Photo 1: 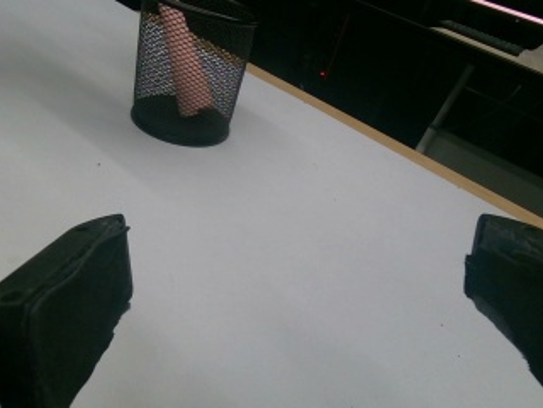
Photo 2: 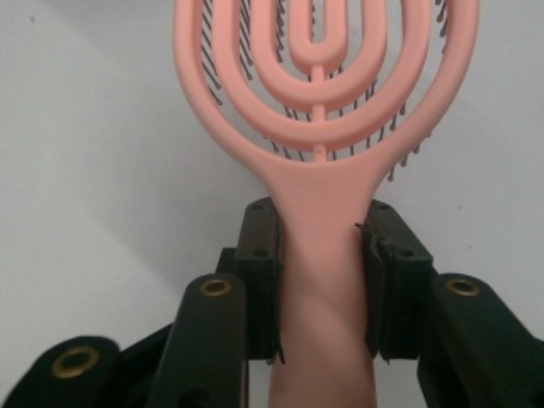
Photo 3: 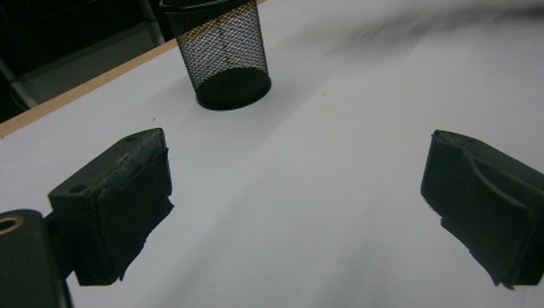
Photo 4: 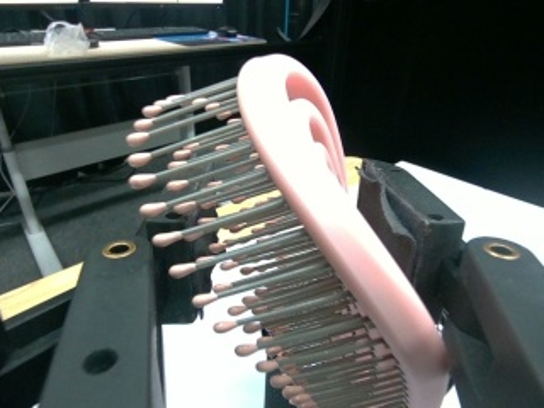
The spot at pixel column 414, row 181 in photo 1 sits 36.7 cm from the camera.
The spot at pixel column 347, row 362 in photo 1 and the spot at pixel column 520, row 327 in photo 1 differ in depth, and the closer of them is the spot at pixel column 520, row 327 in photo 1.
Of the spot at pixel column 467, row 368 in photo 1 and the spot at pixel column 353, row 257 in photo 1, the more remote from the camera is the spot at pixel column 353, row 257 in photo 1.
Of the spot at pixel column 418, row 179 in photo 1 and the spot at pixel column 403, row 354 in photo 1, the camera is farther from the spot at pixel column 418, row 179 in photo 1.
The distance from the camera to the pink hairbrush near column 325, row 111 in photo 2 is 9.0 cm.
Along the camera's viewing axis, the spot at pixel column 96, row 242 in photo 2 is 14.8 cm out.
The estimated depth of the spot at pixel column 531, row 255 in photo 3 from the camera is 6.3 cm.
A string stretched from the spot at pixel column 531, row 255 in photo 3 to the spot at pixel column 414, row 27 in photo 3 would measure 40.0 cm.
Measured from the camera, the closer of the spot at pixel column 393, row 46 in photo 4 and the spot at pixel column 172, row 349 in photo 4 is the spot at pixel column 172, row 349 in photo 4.
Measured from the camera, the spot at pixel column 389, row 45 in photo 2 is 22.0 cm away.
